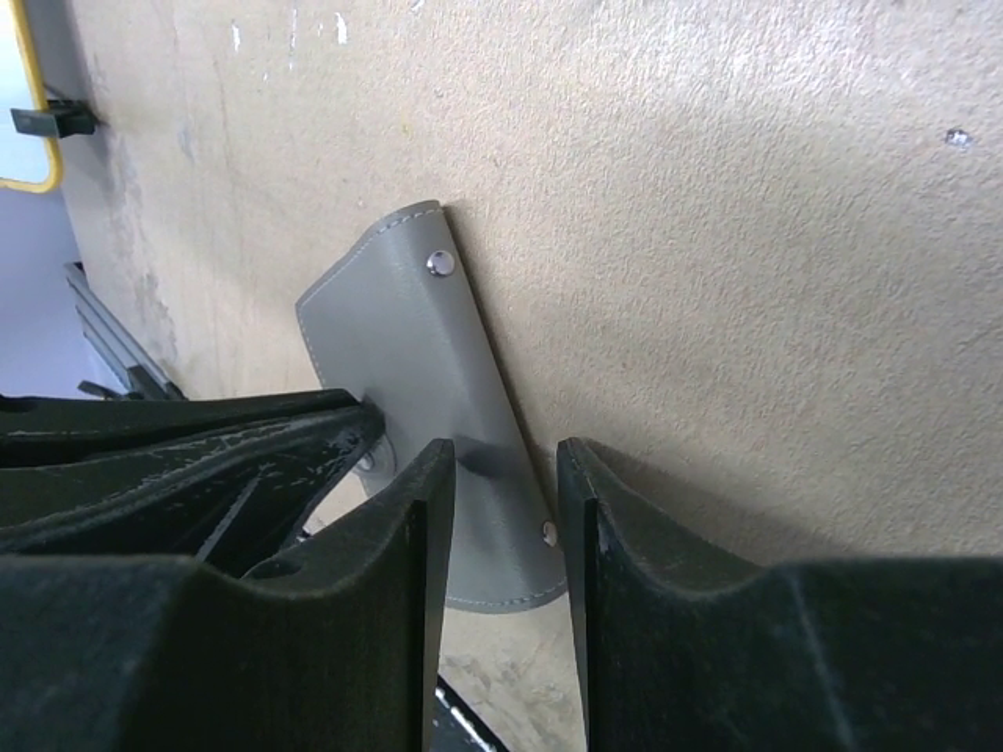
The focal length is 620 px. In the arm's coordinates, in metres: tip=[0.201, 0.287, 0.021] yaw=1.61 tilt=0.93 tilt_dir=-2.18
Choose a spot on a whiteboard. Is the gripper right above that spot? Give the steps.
Whiteboard: pixel (28, 168)
Where the gripper would land: (544, 433)
Offset right in the picture ≈ -0.394 m
Offset up in the picture ≈ 0.054 m
Picture right, in the arm's axes = (cos(yaw), sin(yaw)) = (cos(1.61), sin(1.61)) = (-0.039, 0.999)
Picture up, in the arm's axes = (-sin(yaw), cos(yaw)) = (-0.999, -0.039)
Move = offset right × picture right + offset up × picture up = -0.394 × (-0.039, 0.999) + 0.054 × (-0.999, -0.039) = (-0.039, -0.396) m
Target = tip + move = (0.201, 0.287) + (-0.039, -0.396) = (0.162, -0.109) m
Length of the move = √((-0.039)² + (-0.396)²) = 0.398 m
Lined up (within 0.02 m)? 0.398 ≥ 0.02, so no
